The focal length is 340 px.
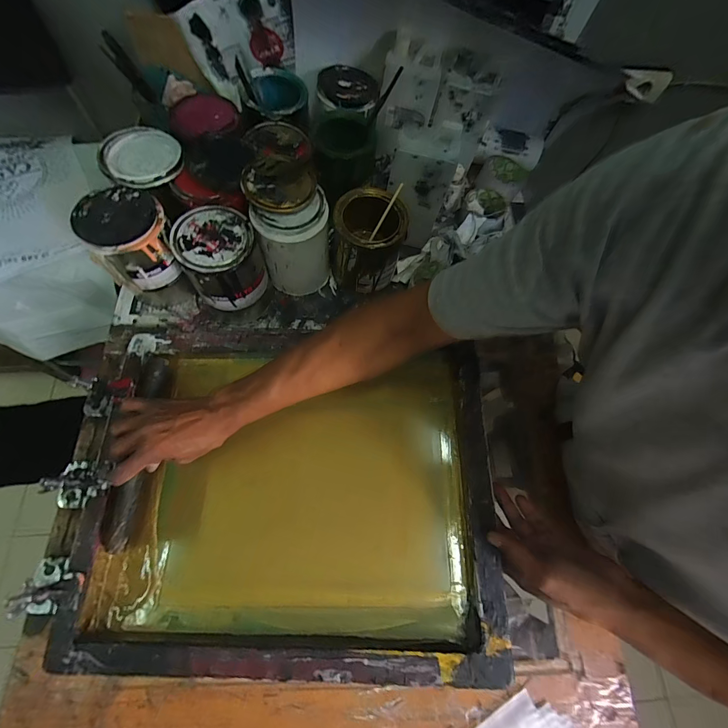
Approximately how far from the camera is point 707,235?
0.16 meters

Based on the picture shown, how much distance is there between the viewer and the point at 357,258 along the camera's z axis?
1.673 feet

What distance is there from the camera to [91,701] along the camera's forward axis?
0.40 meters

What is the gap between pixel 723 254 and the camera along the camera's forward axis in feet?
0.52

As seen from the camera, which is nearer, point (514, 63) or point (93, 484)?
point (93, 484)

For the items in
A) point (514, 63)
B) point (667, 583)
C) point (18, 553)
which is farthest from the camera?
point (18, 553)

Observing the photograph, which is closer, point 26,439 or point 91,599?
point 91,599

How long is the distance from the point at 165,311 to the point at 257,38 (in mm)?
483

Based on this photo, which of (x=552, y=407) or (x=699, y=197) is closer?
(x=699, y=197)

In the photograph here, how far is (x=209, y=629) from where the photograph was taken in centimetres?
40.5

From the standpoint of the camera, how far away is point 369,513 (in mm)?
463

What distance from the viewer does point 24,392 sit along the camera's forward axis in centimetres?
130.6

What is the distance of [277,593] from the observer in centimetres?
41.6

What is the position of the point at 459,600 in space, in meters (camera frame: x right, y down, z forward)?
(0.112, 0.277, 0.401)

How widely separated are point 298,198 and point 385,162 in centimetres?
28.8

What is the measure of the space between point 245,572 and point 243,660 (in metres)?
0.08

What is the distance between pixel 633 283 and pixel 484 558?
33.2cm

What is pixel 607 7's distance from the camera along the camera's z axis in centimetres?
55.0

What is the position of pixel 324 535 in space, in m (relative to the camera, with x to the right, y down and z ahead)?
(-0.052, 0.226, 0.452)

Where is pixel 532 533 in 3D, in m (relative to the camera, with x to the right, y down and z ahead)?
(0.198, 0.199, 0.403)

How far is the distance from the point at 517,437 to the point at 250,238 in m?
0.50

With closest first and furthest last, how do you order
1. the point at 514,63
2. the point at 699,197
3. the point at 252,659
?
the point at 699,197 < the point at 252,659 < the point at 514,63

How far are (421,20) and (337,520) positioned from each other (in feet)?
2.33
